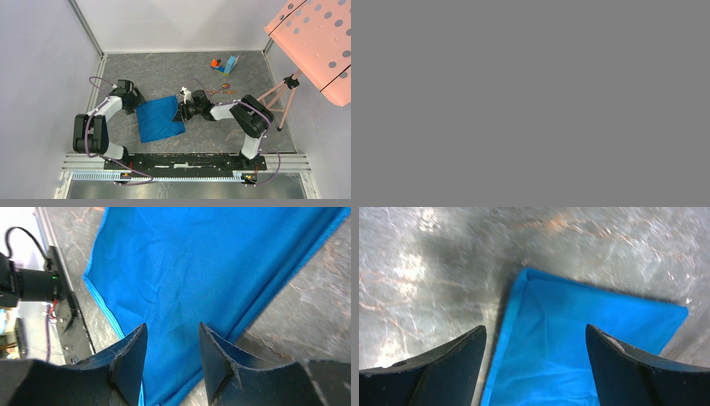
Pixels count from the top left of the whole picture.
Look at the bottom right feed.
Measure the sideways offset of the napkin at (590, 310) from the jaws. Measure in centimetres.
6.0 to the right
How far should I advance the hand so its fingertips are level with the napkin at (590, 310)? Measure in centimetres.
3.9
